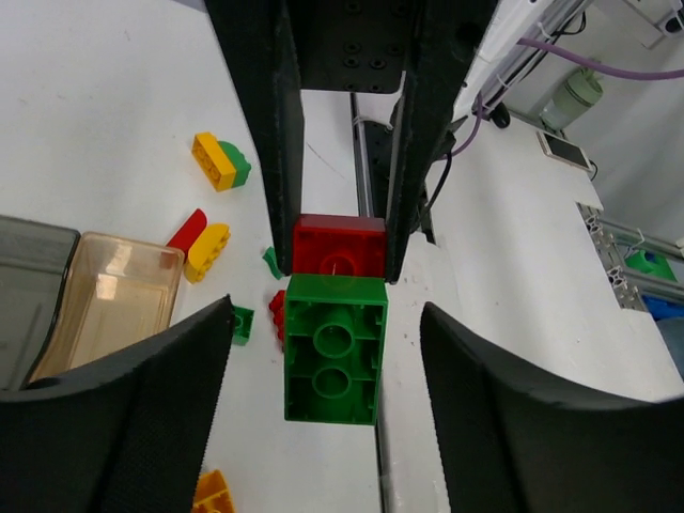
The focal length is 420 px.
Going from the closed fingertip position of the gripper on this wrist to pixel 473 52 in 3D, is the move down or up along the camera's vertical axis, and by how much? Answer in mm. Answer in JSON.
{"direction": "up", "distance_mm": 71}

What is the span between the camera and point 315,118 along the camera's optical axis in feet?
2.087

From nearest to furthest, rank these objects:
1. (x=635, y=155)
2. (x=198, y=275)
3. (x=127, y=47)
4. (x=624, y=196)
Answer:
(x=198, y=275) < (x=127, y=47) < (x=635, y=155) < (x=624, y=196)

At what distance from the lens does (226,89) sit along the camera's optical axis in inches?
22.96

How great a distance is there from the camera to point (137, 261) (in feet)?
1.214

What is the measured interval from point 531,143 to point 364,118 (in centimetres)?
45.0

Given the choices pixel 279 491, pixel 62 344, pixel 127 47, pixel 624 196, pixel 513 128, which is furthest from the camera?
pixel 624 196

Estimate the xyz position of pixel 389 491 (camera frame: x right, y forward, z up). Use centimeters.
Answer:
(4.7, 40.1, -22.4)

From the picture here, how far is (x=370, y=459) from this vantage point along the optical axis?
410mm

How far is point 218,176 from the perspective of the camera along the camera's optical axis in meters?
0.478

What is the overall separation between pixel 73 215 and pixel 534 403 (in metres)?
0.453

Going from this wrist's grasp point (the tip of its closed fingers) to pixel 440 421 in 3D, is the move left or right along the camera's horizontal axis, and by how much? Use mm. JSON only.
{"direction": "right", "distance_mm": 34}

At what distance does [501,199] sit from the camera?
2.469 ft

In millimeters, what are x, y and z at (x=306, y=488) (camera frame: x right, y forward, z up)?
(-31, 372, -206)

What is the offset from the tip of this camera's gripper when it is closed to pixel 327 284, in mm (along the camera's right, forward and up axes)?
(2, -16, 10)

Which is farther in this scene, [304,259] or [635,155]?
[635,155]

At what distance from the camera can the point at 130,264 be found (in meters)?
0.375

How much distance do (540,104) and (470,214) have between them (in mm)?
478

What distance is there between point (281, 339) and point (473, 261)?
1.153 feet

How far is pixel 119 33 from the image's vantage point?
0.550 m

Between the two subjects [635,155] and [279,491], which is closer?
[279,491]

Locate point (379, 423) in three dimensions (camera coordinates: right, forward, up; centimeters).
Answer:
(4.1, 43.6, -17.2)

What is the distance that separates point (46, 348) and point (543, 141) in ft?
3.201

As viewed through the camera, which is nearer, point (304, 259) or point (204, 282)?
point (304, 259)

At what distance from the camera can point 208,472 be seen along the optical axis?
1.135 feet

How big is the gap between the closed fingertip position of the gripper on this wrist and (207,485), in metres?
0.251

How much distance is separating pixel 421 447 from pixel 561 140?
2.751ft
